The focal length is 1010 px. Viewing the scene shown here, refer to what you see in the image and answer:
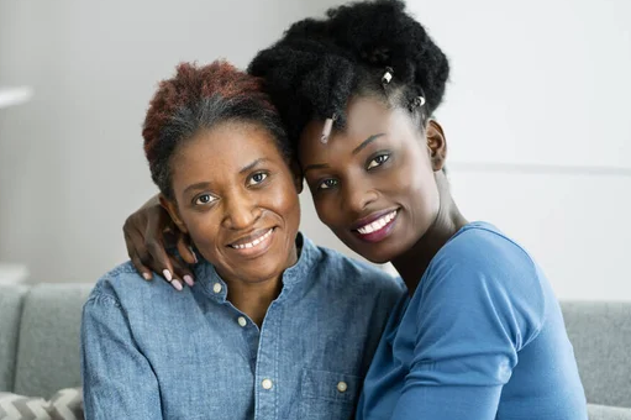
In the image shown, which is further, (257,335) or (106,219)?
(106,219)

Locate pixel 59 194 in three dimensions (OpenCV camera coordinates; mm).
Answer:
(-810, -49, 3211)

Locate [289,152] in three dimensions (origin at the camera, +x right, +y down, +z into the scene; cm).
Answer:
(-4, -9, 154)

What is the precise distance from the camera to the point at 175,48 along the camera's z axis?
122 inches

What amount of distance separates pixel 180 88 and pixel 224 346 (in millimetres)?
417

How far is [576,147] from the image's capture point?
2.57 meters

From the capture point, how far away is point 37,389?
195cm

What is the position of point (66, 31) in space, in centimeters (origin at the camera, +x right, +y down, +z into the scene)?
(-77, -55, 313)

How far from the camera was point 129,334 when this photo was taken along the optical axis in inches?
61.6

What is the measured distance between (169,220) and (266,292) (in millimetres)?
204

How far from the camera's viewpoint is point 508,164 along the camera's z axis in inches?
102

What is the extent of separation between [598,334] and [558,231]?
73cm

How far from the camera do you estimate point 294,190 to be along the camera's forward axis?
155 centimetres

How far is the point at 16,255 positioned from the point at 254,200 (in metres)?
1.97

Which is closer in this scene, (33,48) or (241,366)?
(241,366)

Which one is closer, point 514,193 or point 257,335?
point 257,335

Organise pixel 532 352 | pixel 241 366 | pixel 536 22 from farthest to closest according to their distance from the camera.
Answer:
1. pixel 536 22
2. pixel 241 366
3. pixel 532 352

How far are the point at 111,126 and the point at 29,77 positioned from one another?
30 cm

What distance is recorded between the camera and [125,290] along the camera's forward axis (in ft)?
5.21

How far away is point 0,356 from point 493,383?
1.08 meters

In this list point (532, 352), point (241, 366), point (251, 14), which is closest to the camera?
point (532, 352)

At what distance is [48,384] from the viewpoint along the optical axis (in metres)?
1.95

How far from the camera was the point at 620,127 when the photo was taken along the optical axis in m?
2.56
